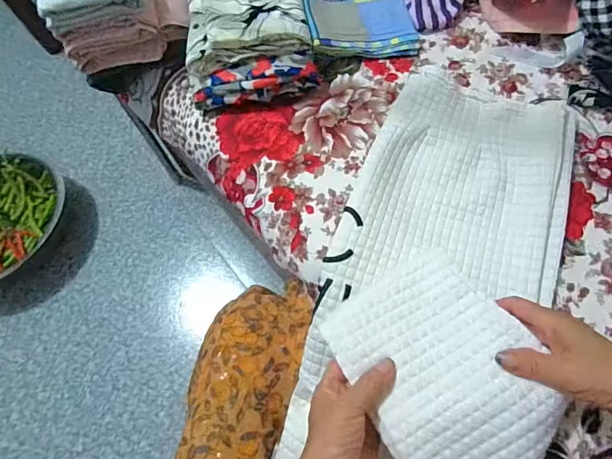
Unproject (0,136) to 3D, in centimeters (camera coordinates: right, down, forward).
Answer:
(-78.0, -24.9, 114.3)

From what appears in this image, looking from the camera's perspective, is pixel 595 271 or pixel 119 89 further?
pixel 119 89

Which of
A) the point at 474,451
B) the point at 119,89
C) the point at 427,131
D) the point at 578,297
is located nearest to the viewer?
the point at 474,451

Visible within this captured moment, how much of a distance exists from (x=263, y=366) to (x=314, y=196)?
19.9cm

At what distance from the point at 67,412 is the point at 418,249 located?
78.0 cm

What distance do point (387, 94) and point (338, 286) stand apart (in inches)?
10.26

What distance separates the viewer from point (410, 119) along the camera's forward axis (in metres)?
0.490

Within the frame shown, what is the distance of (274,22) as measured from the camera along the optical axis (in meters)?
0.507

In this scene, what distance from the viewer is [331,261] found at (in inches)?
17.70

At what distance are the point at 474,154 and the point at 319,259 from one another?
22.0 centimetres

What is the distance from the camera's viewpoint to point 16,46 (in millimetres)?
1213

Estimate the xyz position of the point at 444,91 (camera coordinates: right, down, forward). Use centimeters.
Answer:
(17.4, -17.2, 49.6)

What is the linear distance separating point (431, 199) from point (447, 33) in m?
0.261

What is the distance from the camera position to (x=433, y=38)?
55.2 cm

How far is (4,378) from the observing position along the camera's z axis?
913 millimetres

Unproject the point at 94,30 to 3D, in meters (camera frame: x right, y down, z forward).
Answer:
(-0.250, -0.241, 0.507)

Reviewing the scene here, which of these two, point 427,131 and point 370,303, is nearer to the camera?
point 370,303

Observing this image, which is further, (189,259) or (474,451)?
(189,259)

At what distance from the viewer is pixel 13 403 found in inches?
35.43

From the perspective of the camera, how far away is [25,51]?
1209 mm

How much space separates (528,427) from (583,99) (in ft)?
1.282

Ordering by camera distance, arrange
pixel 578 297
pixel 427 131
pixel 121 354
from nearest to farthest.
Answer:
1. pixel 578 297
2. pixel 427 131
3. pixel 121 354

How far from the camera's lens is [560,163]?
0.450 m
